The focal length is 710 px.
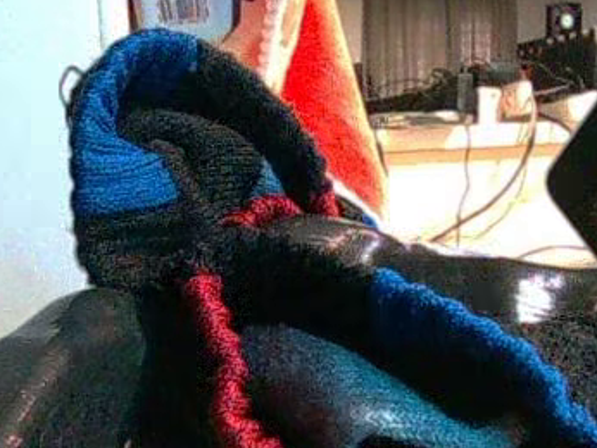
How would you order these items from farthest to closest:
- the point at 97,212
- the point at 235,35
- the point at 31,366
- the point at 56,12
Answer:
the point at 235,35
the point at 56,12
the point at 97,212
the point at 31,366

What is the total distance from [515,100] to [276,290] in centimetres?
108.2

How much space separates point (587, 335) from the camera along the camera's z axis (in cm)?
8.2

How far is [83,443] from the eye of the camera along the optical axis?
7.2 centimetres

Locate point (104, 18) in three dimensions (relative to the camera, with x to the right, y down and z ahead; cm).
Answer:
(-8.0, -8.4, 29.3)

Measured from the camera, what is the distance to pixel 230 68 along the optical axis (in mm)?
109

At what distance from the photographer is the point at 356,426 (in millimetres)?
71

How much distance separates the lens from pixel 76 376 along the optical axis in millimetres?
73

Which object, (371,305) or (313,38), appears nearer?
(371,305)

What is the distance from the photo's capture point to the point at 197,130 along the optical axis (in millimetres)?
102

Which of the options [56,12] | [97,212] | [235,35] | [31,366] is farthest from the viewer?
[235,35]

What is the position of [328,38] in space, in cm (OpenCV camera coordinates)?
(1.8, -11.1, 42.6)

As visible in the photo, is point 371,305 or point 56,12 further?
point 56,12

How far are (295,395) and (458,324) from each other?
0.020m

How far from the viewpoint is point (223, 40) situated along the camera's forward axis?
0.392 m

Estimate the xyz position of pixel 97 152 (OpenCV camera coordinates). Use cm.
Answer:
(-2.7, -1.0, 9.6)

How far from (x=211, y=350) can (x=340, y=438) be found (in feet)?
0.071

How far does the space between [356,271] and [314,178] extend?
0.094ft

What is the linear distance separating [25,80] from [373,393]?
0.819ft

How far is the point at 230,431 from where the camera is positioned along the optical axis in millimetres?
80

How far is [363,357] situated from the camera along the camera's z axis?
0.082 m
